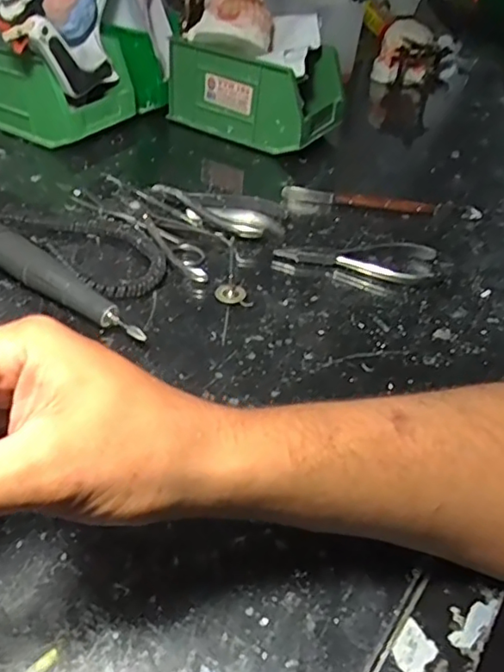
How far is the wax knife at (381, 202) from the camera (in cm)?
52.7
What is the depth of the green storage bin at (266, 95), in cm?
63.3
